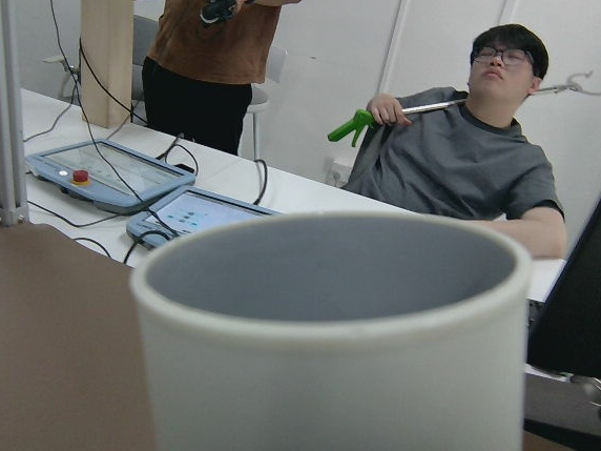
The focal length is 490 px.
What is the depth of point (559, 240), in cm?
105.5
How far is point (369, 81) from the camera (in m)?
2.31
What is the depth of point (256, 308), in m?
0.14
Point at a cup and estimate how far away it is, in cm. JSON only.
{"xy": [332, 330], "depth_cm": 7.9}
